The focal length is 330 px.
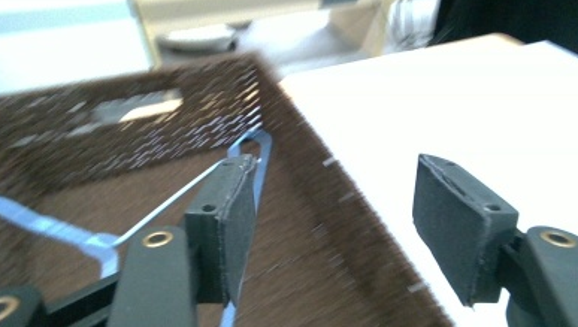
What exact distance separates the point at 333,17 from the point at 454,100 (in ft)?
5.849

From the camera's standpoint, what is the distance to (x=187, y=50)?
187.9cm

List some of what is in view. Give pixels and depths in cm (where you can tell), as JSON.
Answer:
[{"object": "hanger", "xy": [58, 230]}, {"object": "white table", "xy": [505, 99], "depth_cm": 49.9}]

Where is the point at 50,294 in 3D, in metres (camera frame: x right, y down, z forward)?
(-0.201, 0.111, 0.279)

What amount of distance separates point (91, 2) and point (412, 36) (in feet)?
5.382

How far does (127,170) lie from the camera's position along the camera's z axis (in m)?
0.380

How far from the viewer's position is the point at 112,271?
11.61 inches

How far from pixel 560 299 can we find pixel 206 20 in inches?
59.37

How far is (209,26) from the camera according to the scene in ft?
4.541

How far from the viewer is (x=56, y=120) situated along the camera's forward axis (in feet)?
1.037

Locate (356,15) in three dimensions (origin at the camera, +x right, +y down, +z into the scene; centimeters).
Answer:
(39.2, -86.0, 185.8)

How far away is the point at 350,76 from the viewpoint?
567mm

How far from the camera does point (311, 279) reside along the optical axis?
285 millimetres

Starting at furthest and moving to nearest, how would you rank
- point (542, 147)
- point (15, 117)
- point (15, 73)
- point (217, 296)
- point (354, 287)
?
point (15, 73)
point (542, 147)
point (15, 117)
point (354, 287)
point (217, 296)

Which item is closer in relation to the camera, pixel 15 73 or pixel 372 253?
pixel 372 253

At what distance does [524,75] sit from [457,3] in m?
0.973

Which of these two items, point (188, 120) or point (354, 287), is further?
point (188, 120)

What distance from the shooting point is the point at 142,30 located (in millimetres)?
1271
